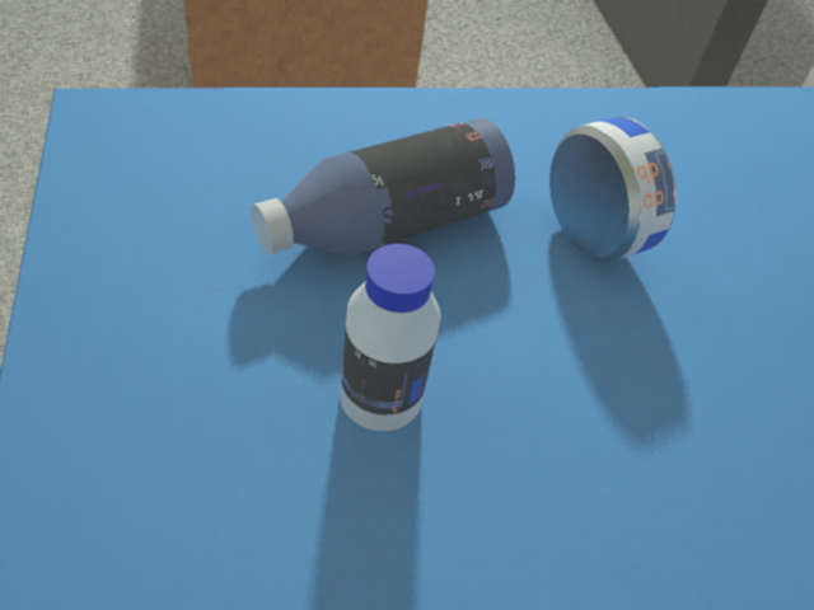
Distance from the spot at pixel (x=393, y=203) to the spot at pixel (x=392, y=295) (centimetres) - 13 cm
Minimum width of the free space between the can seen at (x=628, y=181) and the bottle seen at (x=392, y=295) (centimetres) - 14 cm
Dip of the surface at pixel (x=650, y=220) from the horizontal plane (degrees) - 73 deg
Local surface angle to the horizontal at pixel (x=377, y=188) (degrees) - 36 deg
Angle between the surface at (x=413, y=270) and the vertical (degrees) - 90 deg
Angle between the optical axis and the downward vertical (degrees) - 41 deg
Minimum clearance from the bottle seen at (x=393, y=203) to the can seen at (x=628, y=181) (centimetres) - 3 cm
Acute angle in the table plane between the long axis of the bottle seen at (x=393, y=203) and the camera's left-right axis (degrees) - 30 deg
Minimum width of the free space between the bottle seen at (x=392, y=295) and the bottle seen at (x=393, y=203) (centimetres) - 7 cm
